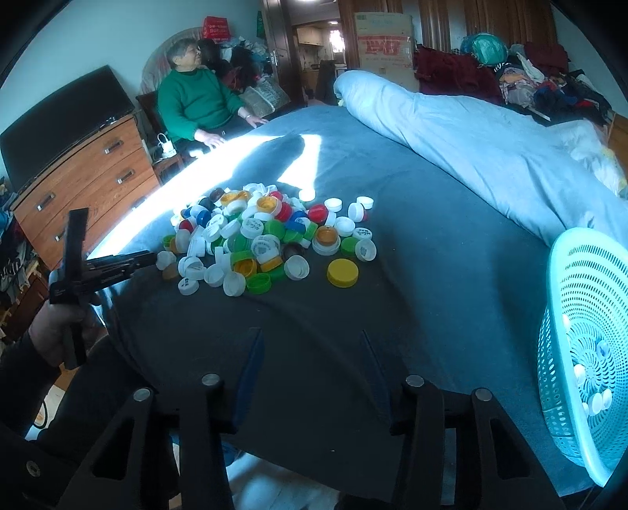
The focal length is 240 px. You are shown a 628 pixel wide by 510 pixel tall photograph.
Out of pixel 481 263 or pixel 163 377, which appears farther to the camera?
pixel 481 263

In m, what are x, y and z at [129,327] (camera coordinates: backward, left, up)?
(-0.274, 0.261, -0.082)

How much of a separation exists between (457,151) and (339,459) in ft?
2.262

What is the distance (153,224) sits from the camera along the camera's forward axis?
46.1 cm

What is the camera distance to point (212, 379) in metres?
0.072

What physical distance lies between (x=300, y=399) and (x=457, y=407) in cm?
17.3

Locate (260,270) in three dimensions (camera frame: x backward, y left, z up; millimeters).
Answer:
(-298, 60, 0)

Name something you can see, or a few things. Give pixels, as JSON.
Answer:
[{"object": "basket", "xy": [589, 314]}]

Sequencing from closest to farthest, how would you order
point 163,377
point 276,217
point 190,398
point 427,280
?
point 190,398 → point 163,377 → point 427,280 → point 276,217

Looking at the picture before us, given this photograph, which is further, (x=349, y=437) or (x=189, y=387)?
(x=349, y=437)

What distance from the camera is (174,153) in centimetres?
113.3

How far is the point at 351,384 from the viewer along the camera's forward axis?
0.210 metres

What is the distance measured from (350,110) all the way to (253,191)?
0.757 metres

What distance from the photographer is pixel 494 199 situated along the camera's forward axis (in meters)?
0.390

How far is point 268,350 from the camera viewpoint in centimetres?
23.9

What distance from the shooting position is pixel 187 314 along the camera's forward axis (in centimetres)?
27.9

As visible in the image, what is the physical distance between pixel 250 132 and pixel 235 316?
0.908 metres

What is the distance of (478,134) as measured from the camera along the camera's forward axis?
567mm
